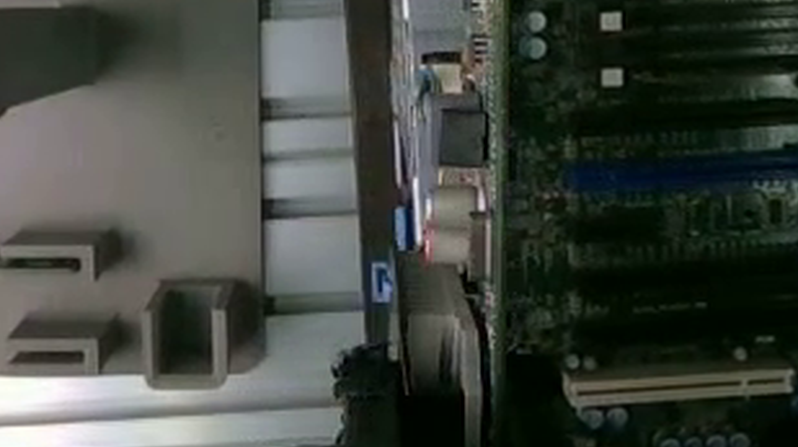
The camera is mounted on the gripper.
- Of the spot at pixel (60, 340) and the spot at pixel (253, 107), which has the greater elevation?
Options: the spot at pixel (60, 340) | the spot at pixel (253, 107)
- the spot at pixel (60, 340)
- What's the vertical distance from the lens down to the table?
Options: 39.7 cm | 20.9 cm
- 39.7 cm
